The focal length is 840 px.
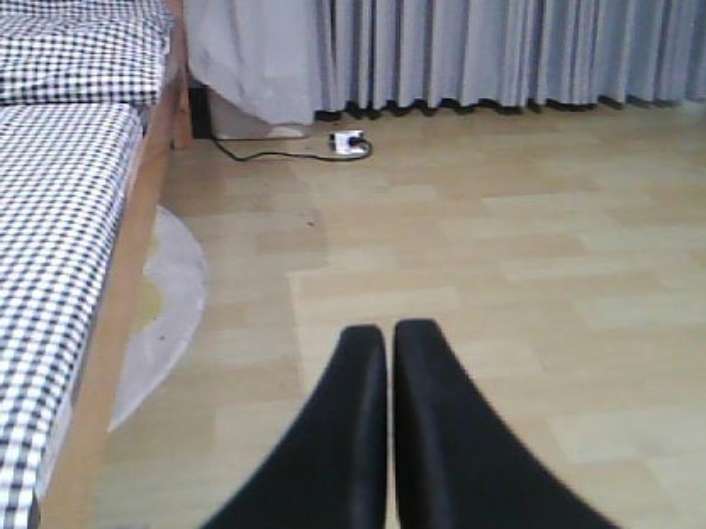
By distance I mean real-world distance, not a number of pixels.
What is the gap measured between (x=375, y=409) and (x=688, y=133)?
9.972 ft

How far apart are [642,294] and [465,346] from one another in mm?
483

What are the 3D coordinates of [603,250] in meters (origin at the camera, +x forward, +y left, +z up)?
(2.139, -0.639, 0.037)

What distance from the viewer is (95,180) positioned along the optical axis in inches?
52.80

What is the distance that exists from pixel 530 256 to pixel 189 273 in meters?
0.835

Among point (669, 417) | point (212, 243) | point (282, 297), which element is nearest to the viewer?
point (669, 417)

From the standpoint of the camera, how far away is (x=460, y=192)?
2.447 m

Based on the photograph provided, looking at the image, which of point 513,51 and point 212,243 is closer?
point 212,243

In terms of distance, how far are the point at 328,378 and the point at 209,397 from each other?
157.4cm

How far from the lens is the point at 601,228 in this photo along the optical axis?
88.41 inches

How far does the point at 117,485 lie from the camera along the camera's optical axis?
1.439m

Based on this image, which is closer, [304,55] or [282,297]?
[282,297]

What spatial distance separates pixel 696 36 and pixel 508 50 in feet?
2.370

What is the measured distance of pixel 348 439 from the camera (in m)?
0.088

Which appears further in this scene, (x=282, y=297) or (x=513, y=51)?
(x=513, y=51)

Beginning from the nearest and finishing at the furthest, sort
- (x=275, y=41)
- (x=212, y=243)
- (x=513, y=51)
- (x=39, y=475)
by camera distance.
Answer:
(x=39, y=475) → (x=212, y=243) → (x=275, y=41) → (x=513, y=51)

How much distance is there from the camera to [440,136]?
2845mm

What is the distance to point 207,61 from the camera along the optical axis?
261.1cm

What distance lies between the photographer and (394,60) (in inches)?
114.63

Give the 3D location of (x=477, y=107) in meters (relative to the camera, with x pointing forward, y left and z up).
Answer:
(3.099, -0.469, 0.588)

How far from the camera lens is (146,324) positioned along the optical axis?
1.820 meters

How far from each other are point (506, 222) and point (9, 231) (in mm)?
1409

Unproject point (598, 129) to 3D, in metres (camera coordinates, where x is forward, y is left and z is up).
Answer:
(2.899, -0.862, 0.472)
